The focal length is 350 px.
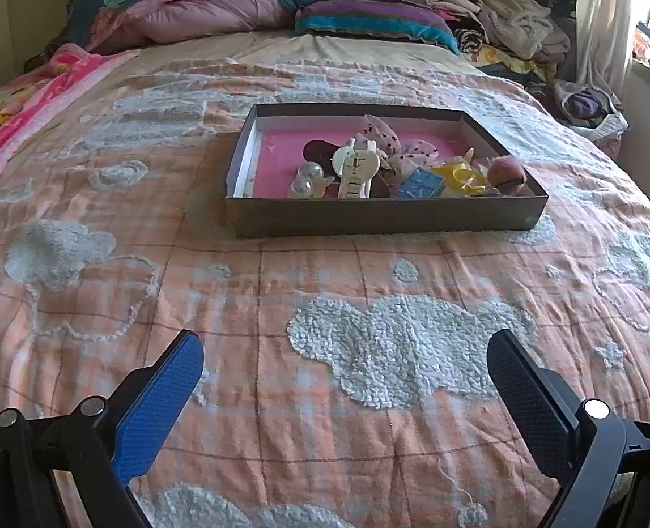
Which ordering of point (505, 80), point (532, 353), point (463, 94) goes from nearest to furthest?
point (532, 353)
point (463, 94)
point (505, 80)

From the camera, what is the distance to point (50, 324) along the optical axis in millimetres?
208

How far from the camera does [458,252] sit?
0.286 m

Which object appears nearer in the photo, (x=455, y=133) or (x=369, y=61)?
(x=455, y=133)

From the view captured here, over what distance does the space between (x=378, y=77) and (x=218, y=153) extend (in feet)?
1.468

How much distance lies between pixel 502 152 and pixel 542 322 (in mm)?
226

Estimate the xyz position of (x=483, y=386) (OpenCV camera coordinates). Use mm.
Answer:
(103, 83, 203)

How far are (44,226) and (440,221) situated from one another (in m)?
0.394

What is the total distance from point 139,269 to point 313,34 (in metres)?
1.140

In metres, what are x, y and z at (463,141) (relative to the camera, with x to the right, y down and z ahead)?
(0.195, -0.171, 0.443)

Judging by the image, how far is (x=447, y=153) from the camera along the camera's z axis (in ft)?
1.351

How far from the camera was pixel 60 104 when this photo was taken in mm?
558

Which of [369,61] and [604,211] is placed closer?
[604,211]

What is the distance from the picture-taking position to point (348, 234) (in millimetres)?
295

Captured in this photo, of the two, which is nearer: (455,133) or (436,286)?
(436,286)

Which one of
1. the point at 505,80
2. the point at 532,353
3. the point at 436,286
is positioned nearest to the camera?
the point at 532,353

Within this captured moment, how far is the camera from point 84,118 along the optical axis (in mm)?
498

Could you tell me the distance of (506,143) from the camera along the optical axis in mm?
466

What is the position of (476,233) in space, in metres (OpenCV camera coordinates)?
(0.141, -0.027, 0.303)

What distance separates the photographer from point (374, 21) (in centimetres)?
101.4

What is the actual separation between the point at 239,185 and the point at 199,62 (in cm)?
57.0

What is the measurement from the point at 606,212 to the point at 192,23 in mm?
1360

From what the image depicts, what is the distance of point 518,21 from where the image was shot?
1.222 meters
